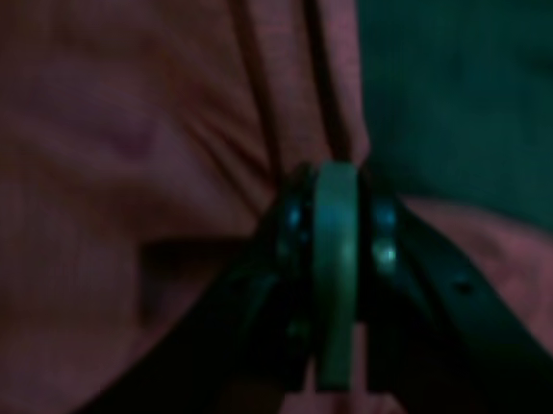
**Question:** Would you say the spot at (x=174, y=119) sits under 70 mm away from the camera?
**Answer:** no

**Question:** Distance from the spot at (x=157, y=61) to the red cloth at (x=20, y=139)?
**Answer:** 43 mm

**Question:** How far is it from the spot at (x=236, y=20) over to the spot at (x=552, y=283)?
**Answer:** 132 mm

**Question:** Tell me the distance between the camera and the red cloth at (x=20, y=139).
**Answer:** 157 mm

